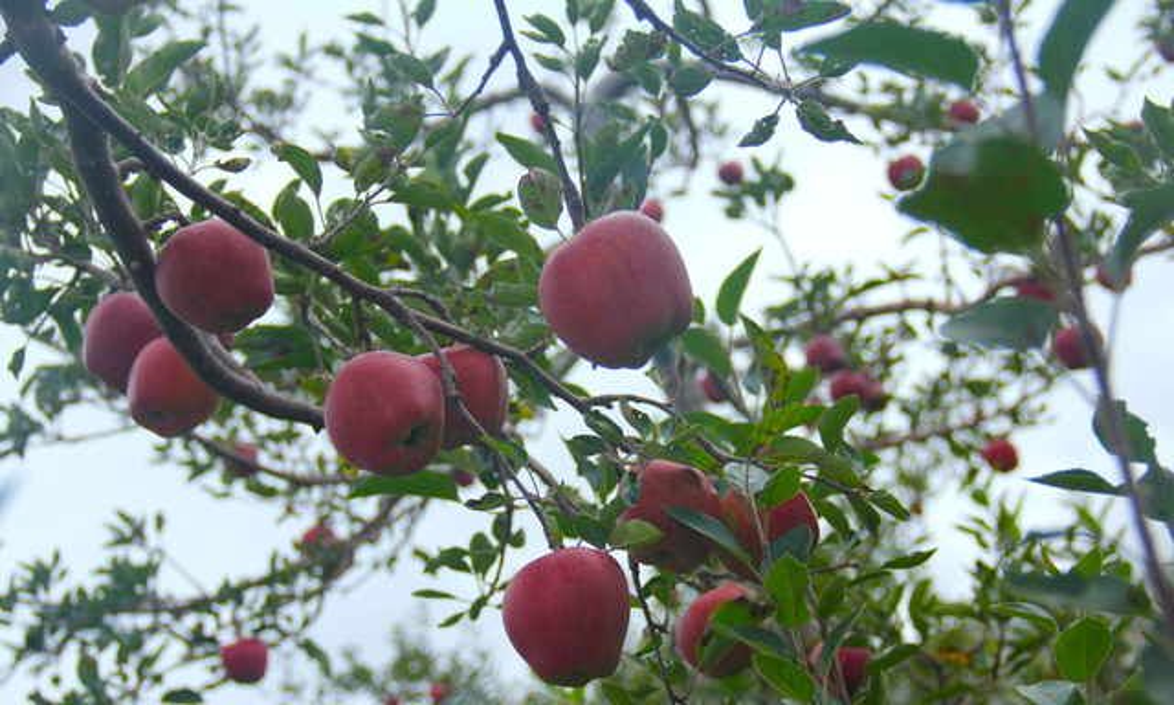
Question: how wide would u say the ripe red apple at (617, 290) is
Answer: 7.9 cm

Question: What's the range from the camera to the ripe red apple at (617, 290)?
Answer: 45.9 cm

